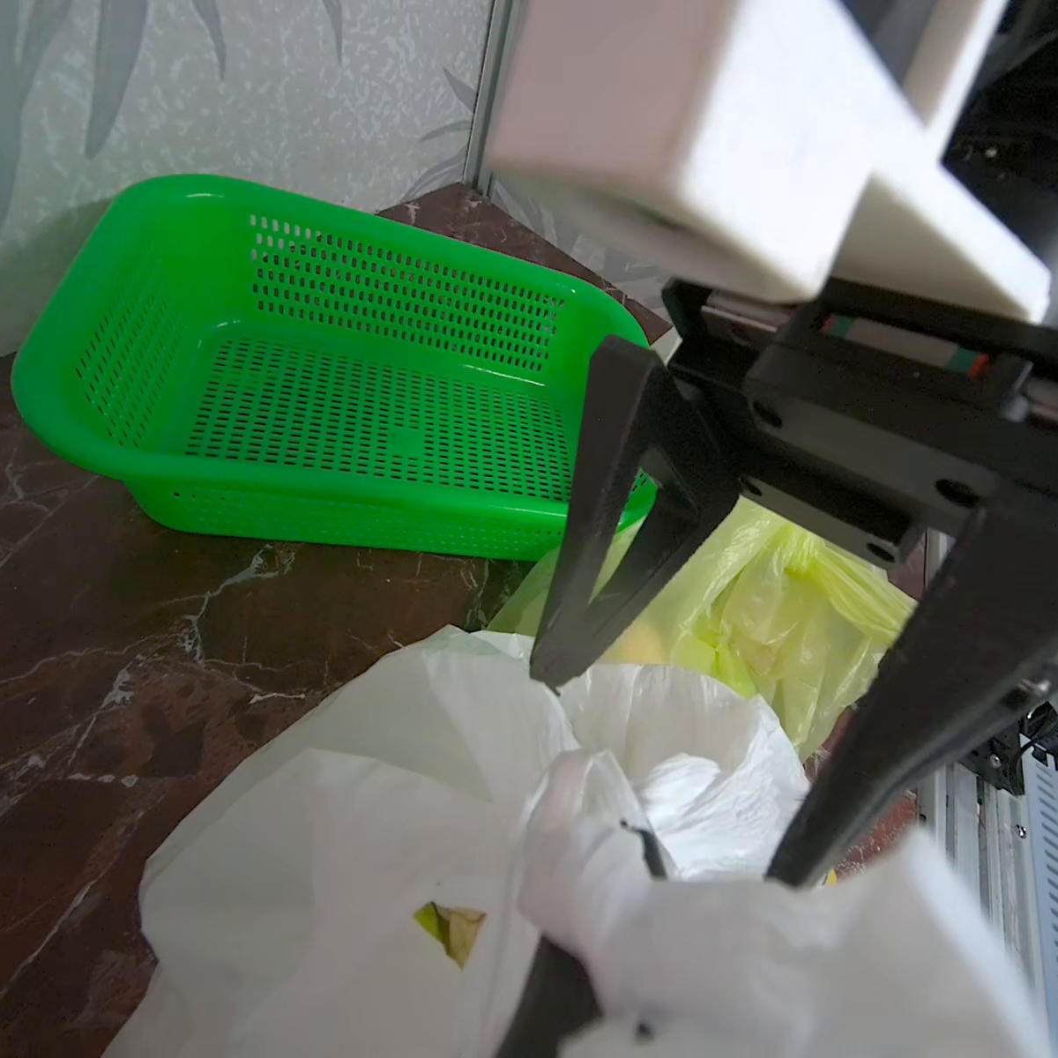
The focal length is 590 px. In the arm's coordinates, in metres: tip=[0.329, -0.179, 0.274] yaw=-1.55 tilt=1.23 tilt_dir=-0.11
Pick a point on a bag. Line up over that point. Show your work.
Bag: pixel (775, 614)
Spot straight below the gripper: (424, 1024)
Gap right in the picture ≈ 0.173 m
Gap up in the picture ≈ 0.193 m
Picture right, in the arm's axes = (cos(yaw), sin(yaw)) = (cos(-1.55), sin(-1.55)) = (0.021, -1.000)
Picture up, in the arm's axes = (-sin(yaw), cos(yaw)) = (1.000, 0.021)
Move = gap right × picture right + gap up × picture up = 0.173 × (0.021, -1.000) + 0.193 × (1.000, 0.021) = (0.197, -0.169) m
Target = tip + move = (0.329, -0.179) + (0.197, -0.169) = (0.526, -0.348) m
Length of the move = √(0.197² + (-0.169)²) = 0.260 m
Lined up before the move (within 0.02 m)? 0.260 ≥ 0.02, so no
